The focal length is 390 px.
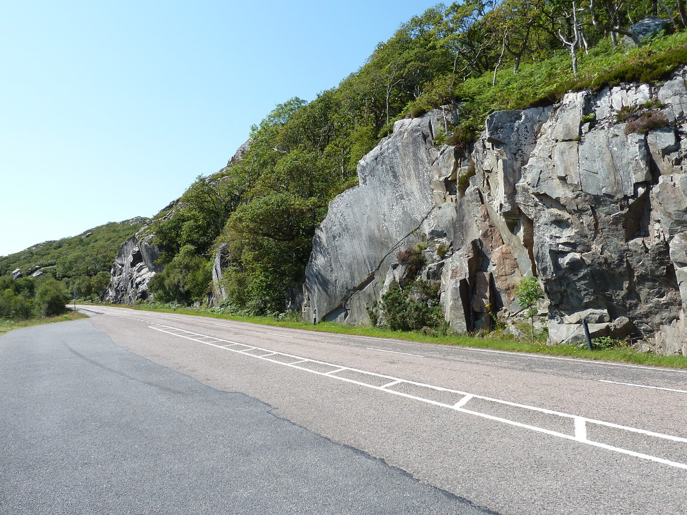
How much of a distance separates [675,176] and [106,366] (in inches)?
678

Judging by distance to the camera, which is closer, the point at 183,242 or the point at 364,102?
the point at 364,102

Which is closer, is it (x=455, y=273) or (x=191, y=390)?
(x=191, y=390)

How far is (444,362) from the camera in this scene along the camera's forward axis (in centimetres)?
1022

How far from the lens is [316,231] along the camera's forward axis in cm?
2698

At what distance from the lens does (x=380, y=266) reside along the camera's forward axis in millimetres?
22476

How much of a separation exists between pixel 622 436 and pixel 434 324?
13334 mm

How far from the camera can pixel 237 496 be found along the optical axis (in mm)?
3644

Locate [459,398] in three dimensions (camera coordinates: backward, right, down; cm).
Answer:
(-663, 196, 240)

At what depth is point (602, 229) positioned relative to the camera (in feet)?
43.4

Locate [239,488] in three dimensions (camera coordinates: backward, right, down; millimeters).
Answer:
(-3784, -1029, 2286)

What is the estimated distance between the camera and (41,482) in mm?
3980

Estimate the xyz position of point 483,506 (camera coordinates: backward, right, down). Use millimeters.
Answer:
(-3397, 1213, 2160)

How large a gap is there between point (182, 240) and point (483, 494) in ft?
210

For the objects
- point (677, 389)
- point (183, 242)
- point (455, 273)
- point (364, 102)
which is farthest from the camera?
point (183, 242)

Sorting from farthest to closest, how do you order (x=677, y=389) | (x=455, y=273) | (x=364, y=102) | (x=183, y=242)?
(x=183, y=242) → (x=364, y=102) → (x=455, y=273) → (x=677, y=389)

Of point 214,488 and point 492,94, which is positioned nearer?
point 214,488

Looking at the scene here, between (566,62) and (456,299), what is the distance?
53.8 feet

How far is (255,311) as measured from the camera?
32.4 meters

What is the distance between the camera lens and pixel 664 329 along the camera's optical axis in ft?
39.6

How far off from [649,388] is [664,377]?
1.49m

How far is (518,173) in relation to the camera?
15817 millimetres

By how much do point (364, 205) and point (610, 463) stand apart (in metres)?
20.5
